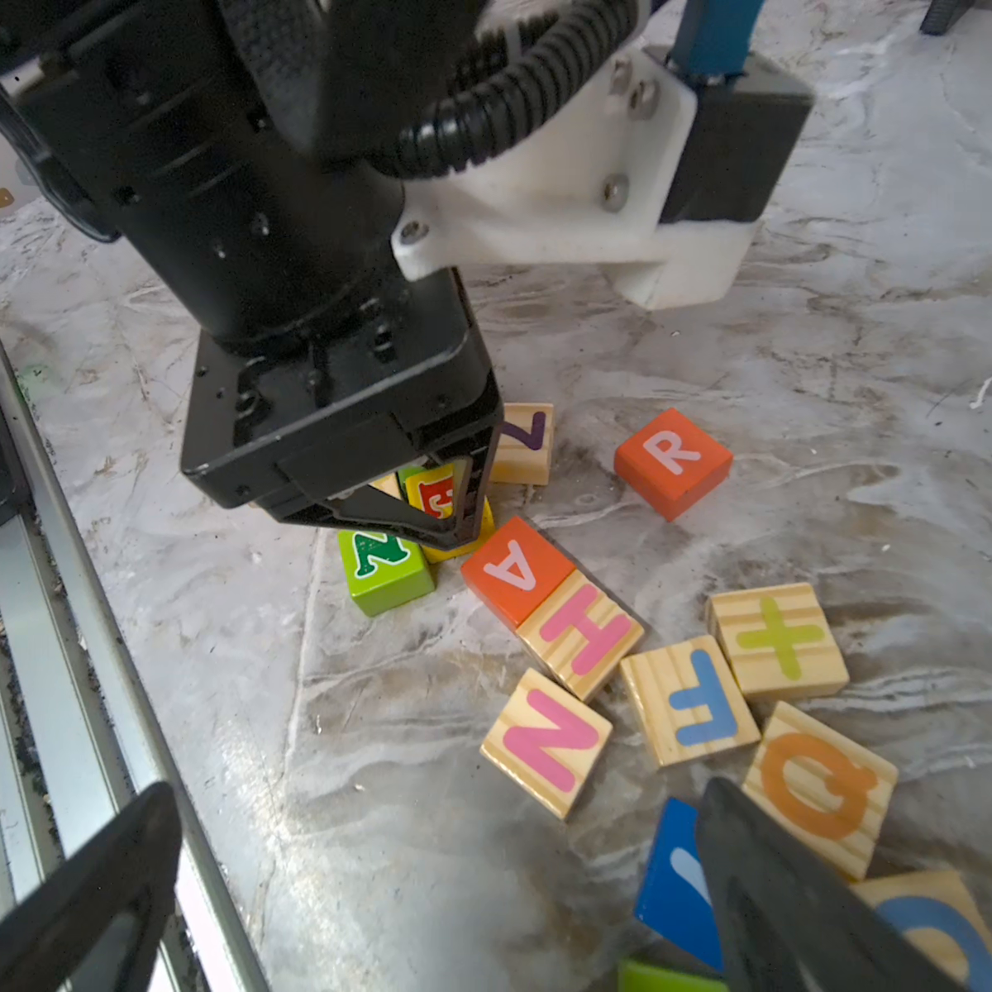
**Question:** At what distance from the camera does the glared wood block at (696, 717) appear? I need it in centimeters. No need to be exact.
**Answer:** Approx. 16 centimetres

**Question:** Measure the width of the glared wood block at (696, 717) from the image. I need it in centimeters. No need to be exact.
**Answer:** Approx. 3 centimetres

